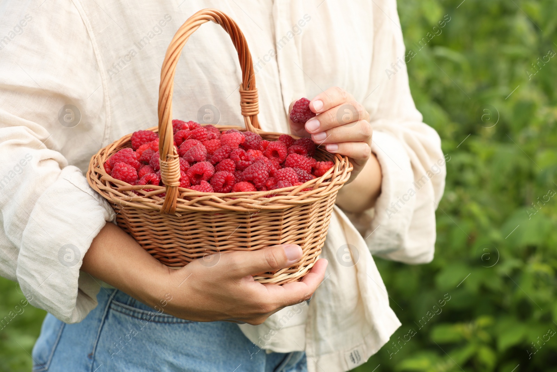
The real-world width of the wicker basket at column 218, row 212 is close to 0.234 metres.
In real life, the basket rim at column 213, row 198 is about 0.256 metres long.
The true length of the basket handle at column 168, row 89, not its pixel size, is 0.200 metres.
